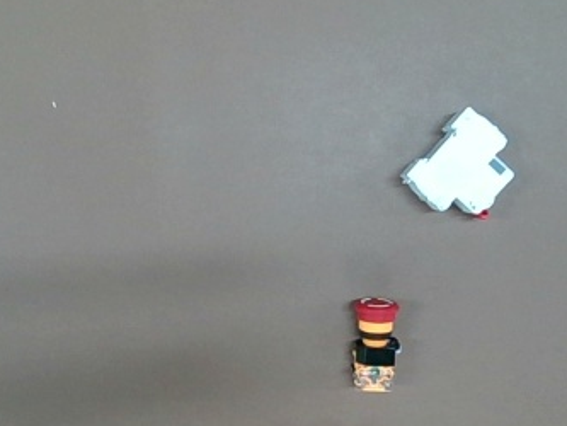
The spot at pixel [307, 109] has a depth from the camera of 57.2 centimetres.
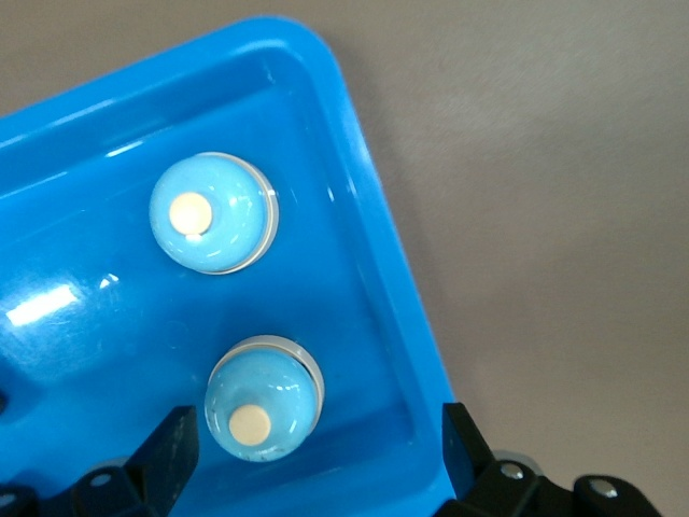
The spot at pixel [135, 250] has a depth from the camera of 23.8 centimetres.
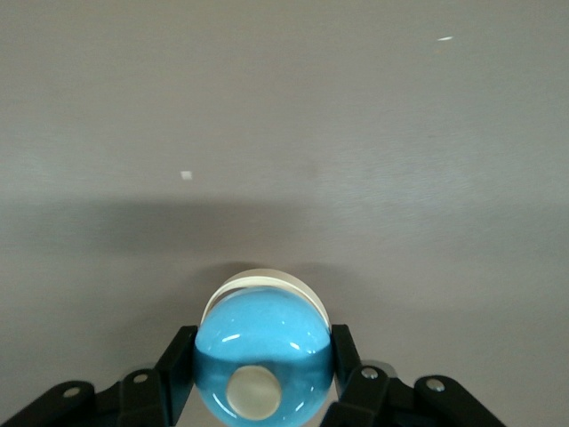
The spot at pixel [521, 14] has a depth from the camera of 19.5 centimetres.
